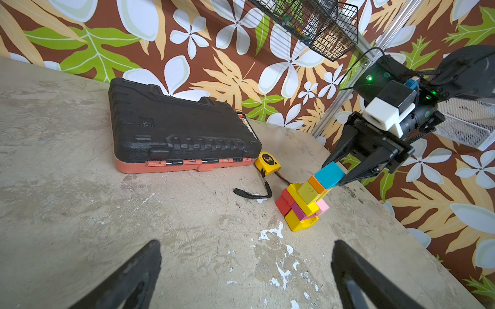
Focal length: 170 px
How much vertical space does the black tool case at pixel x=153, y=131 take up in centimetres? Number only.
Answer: 6.0
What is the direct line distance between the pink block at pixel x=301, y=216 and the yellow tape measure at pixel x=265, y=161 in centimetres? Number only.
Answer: 14.4
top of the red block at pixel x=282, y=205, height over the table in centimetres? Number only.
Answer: 2.1
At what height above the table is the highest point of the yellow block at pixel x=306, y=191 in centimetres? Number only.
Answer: 8.3
